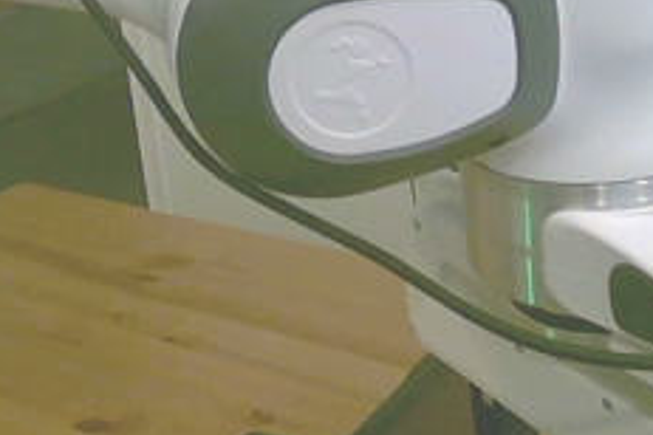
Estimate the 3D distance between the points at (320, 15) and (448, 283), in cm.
19.6
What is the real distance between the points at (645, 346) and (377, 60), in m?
0.126
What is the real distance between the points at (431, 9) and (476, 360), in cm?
20.2
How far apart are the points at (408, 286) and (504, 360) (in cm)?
6.0
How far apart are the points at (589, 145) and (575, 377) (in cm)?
10.1
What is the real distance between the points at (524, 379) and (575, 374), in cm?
3.2
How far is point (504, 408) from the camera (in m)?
0.447
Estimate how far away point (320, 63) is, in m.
0.305
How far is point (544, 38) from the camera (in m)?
0.311
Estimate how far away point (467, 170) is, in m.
0.370
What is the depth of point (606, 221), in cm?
33.6
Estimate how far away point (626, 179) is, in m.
0.335
